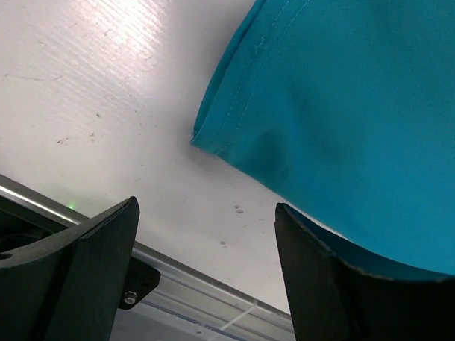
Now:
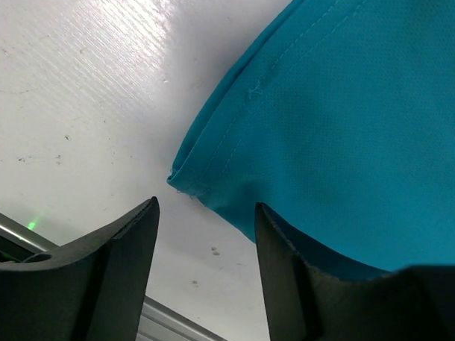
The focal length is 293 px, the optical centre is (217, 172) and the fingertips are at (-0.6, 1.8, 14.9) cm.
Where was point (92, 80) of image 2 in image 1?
[117, 59]
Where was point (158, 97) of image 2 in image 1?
[175, 67]
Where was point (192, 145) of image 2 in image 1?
[210, 105]
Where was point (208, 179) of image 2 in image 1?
[226, 135]
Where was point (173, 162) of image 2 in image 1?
[194, 124]
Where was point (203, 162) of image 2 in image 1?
[220, 121]
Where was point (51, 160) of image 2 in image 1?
[86, 138]
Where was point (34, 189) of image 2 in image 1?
[72, 169]
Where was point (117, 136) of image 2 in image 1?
[142, 108]
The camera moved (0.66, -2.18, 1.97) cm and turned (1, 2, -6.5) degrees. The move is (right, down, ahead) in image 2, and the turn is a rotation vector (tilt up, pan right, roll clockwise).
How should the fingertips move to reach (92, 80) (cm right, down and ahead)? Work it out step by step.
In image 1: (117, 59)
Lens distortion: small
Without the rotation = (117, 59) rotated by (-1, -2, 6.5) degrees = (119, 52)
Shift in y = 52 − 80 = -28 px
Pixels from centre = 52 − 172 = -120 px
Depth = (focal length × move down − pixels from centre × move ahead) ÷ shift = (293 × (-2.18) − (-120) × 1.97) ÷ (-28) = (-638.74 − (-236.4)) ÷ (-28) = -402.34 ÷ (-28) = 14.4 cm
Right of the camera = (x − centre x) × depth ÷ focal length = (92 − 217) × 14.4 ÷ 293 = -6.1 cm
Down from the camera = (y − centre y) × depth ÷ focal length = (80 − 172) × 14.4 ÷ 293 = -4.5 cm
From the fingertips = (right, down, depth) − fingertips = (-6.1, -4.5, 14.4) − (-0.6, 1.8, 14.9) = (-5.5, -6.3, -0.5) cm
If I closed now, would that point be between the fingertips? no
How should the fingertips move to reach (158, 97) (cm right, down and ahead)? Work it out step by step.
In image 1: (175, 67)
Lens distortion: small
Without the rotation = (175, 67) rotated by (-1, -2, 6.5) degrees = (177, 68)
Shift in y = 68 − 97 = -29 px
Pixels from centre = 68 − 172 = -104 px
Depth = (focal length × move down − pixels from centre × move ahead) ÷ shift = (293 × (-2.18) − (-104) × 1.97) ÷ (-29) = (-638.74 − (-204.88)) ÷ (-29) = -433.86 ÷ (-29) = 15.0 cm
Right of the camera = (x − centre x) × depth ÷ focal length = (158 − 217) × 15.0 ÷ 293 = -3.0 cm
Down from the camera = (y − centre y) × depth ÷ focal length = (97 − 172) × 15.0 ÷ 293 = -3.8 cm
From the fingertips = (right, down, depth) − fingertips = (-3.0, -3.8, 15.0) − (-0.6, 1.8, 14.9) = (-2.4, -5.6, 0.1) cm
If I closed now, would that point be between the fingertips? no
